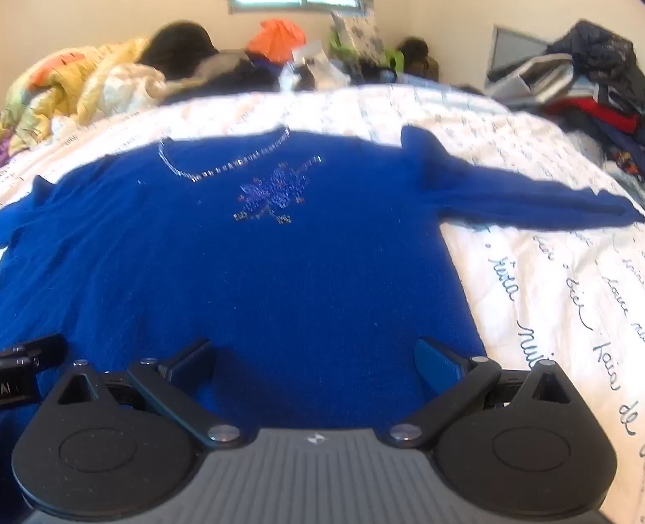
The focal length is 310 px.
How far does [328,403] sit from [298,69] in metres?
0.806

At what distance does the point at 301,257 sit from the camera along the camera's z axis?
0.195 m

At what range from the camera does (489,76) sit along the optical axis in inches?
61.90

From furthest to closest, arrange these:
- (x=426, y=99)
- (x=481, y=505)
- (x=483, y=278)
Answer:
1. (x=426, y=99)
2. (x=483, y=278)
3. (x=481, y=505)

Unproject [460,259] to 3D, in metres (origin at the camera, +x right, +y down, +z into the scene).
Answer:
(0.095, -0.002, 0.198)

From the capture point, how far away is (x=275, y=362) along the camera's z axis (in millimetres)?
139

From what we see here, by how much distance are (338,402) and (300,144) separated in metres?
0.300

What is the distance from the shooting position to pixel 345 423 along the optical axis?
11.7 cm

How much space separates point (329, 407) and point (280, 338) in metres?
0.044

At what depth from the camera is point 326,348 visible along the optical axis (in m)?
0.146

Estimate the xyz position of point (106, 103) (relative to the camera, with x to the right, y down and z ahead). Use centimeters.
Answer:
(-57.1, -42.8, 59.3)

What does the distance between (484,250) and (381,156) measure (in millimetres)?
170

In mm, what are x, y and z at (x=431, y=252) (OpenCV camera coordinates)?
(74, -7, 201)

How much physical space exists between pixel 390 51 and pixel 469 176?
7.831 ft

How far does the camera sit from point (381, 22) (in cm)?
200.7

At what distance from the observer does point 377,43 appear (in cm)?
194.3

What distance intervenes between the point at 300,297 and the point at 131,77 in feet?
2.747

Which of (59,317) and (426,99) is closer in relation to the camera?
(59,317)

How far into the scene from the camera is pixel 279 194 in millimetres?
256

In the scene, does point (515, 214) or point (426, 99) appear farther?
point (426, 99)

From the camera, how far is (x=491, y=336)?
0.491ft

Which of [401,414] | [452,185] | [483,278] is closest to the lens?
[401,414]

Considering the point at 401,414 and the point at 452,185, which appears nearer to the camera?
the point at 401,414
